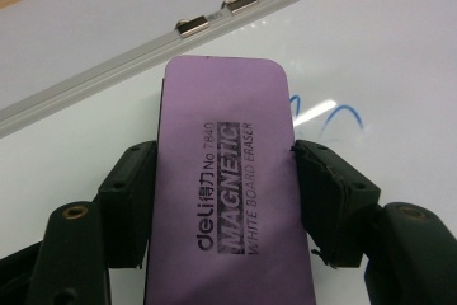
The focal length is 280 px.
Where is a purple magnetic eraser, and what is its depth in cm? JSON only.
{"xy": [230, 254], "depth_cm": 7.7}
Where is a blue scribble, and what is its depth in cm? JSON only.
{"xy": [344, 107], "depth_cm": 13.5}
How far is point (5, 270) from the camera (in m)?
0.060
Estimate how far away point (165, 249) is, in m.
0.077
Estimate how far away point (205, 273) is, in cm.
7.5
